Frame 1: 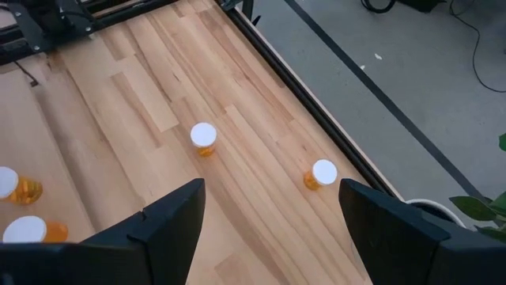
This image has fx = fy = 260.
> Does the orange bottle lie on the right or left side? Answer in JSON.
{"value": "left"}
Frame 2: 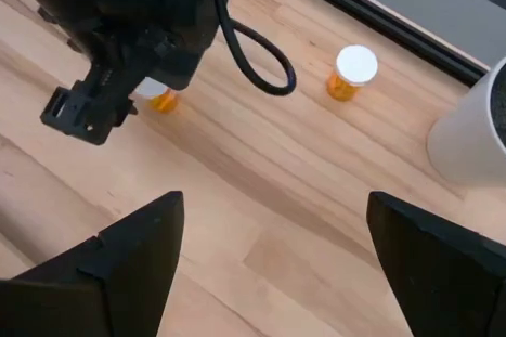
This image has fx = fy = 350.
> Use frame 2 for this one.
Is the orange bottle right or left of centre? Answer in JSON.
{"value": "right"}
